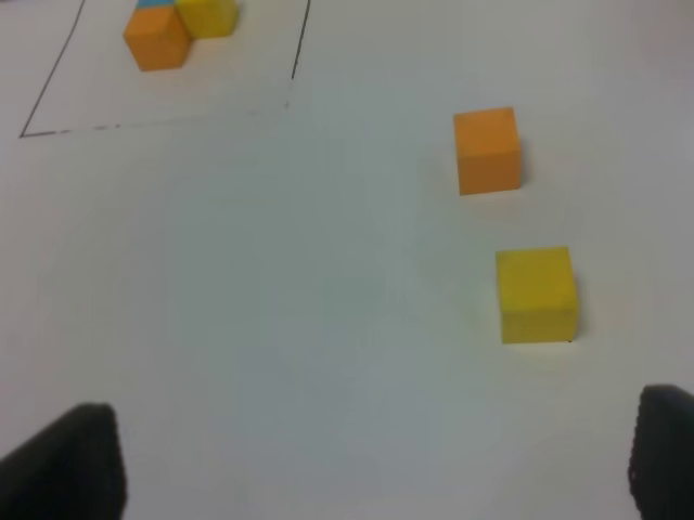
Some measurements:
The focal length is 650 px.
[INFO] fingertip plane to the yellow cube at (536, 294): 226 mm
[INFO] axial distance tip to the orange cube at (486, 148): 326 mm
[INFO] the yellow cube at (536, 294) sideways correction: Right by 101 mm
